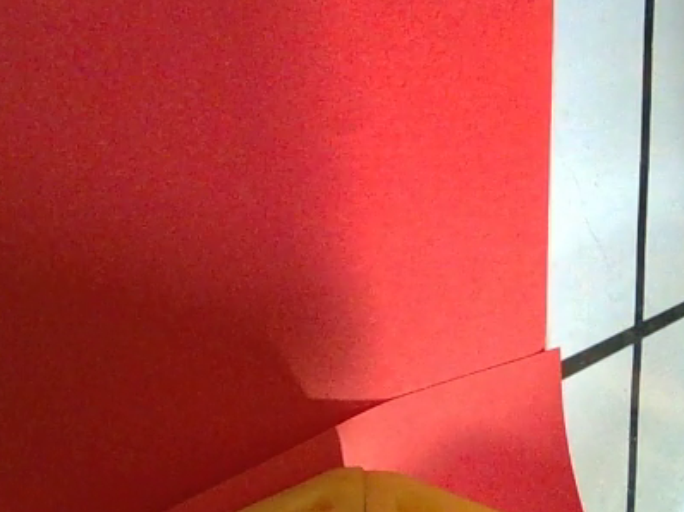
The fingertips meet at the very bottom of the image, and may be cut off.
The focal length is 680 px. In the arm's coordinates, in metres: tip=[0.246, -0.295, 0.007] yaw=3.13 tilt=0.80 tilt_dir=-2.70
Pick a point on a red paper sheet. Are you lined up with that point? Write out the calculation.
Red paper sheet: at (174, 124)
Going straight down, the gripper lands at: (348, 501)
Gap right in the image ≈ -0.025 m
Gap up in the image ≈ 0.051 m
Image right, in the arm's axes = (cos(yaw), sin(yaw)) = (cos(3.13), sin(3.13)) = (-1.000, 0.012)
Image up, in the arm's axes = (-sin(yaw), cos(yaw)) = (-0.012, -1.000)
Move = gap right * image right + gap up * image up = -0.025 * (-1.000, 0.012) + 0.051 * (-0.012, -1.000) = (0.024, -0.051) m
Target = tip + move = (0.246, -0.295) + (0.024, -0.051) = (0.270, -0.346) m
Distance to move = sqrt(0.024^2 + (-0.051)^2) = 0.056 m
Lined up (within 0.02 m)? 0.056 >= 0.02, so no
